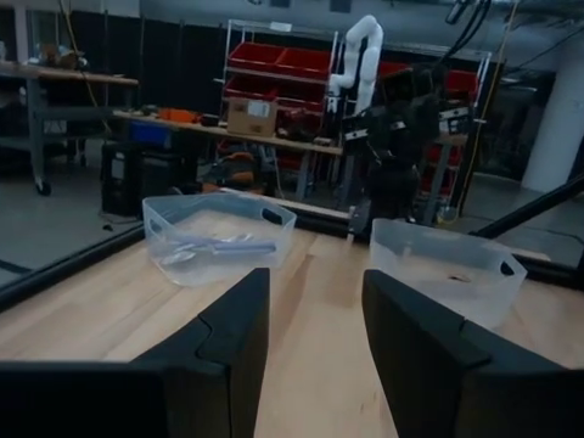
Q1. Measure the straight-line distance from pixel (156, 318) to pixel (217, 85). (in feet) Answer in JSON.
A1. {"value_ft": 14.3}

Q2. Estimate the camera's range to pixel (217, 184). (in feet) Answer in JSON.
A2. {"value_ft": 9.1}

Q3. Given pixel (156, 318) and pixel (276, 37), return the one farther from the camera. Answer in JSON.
A3. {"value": "pixel (276, 37)"}

Q4. What is the distance between the camera and pixel (535, 82) (feet)? Answer in JSON.
A4. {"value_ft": 15.8}

Q5. In this image, is pixel (217, 85) over 23ft away from the camera? Answer in JSON.
A5. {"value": false}

Q6. Estimate the distance that separates pixel (535, 82) and pixel (235, 28). (in feet) Answer in JSON.
A6. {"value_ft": 12.0}

Q7. Estimate how far from the lens pixel (235, 28) is. (in feet) Answer in JSON.
A7. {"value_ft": 14.4}

